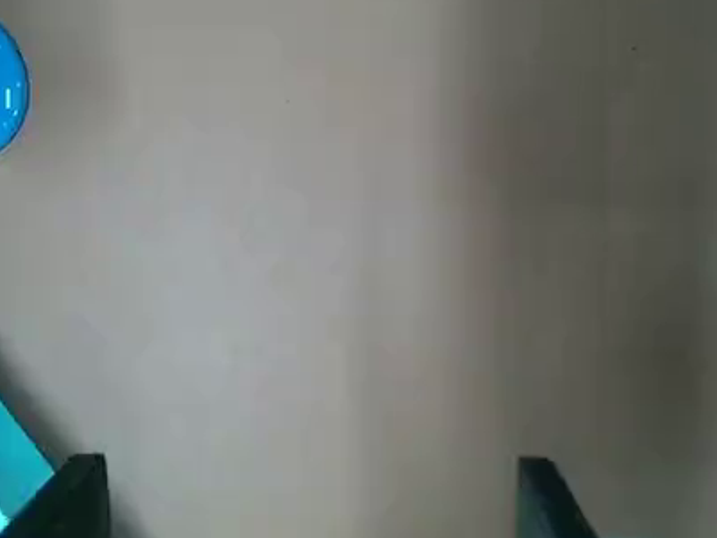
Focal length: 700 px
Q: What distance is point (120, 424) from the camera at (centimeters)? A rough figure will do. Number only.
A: 67
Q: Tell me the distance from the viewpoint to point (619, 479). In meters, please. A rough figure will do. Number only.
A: 0.69
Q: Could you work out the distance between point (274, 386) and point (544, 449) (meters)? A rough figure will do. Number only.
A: 0.27
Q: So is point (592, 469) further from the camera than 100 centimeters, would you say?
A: no
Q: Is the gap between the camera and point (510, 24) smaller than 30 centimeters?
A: no
